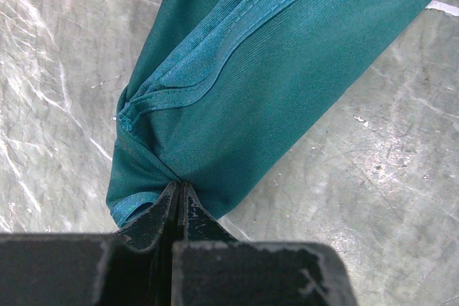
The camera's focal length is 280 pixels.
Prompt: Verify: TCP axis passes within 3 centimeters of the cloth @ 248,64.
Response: No

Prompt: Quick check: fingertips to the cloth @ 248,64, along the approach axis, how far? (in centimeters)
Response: 2.4 centimeters

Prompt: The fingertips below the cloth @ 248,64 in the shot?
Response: Yes

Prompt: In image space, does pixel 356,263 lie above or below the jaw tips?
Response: Below

